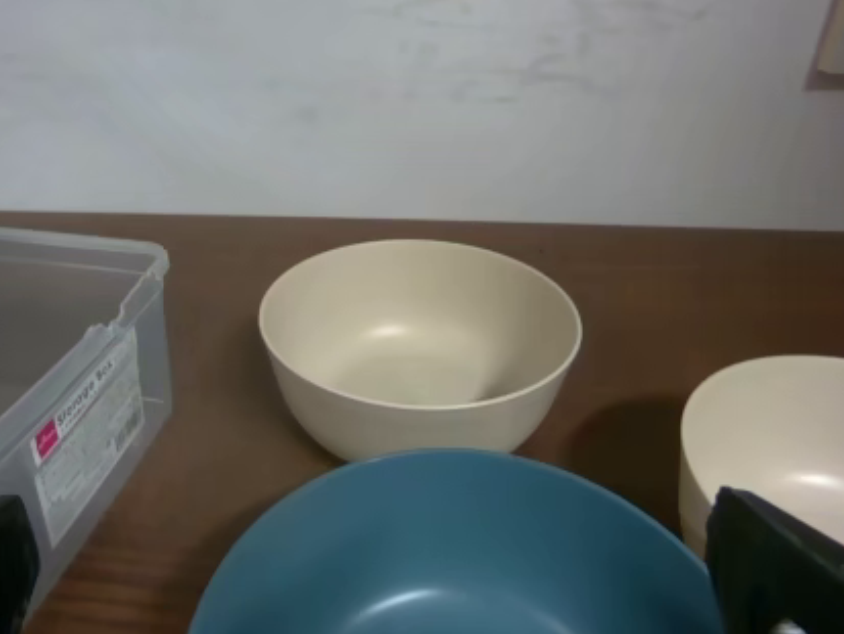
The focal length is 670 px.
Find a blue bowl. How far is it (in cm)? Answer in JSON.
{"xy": [456, 555], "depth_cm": 26.4}
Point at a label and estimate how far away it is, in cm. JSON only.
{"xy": [80, 442], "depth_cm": 26.9}
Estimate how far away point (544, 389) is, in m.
0.303
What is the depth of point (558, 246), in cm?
58.4
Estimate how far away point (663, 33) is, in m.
0.545
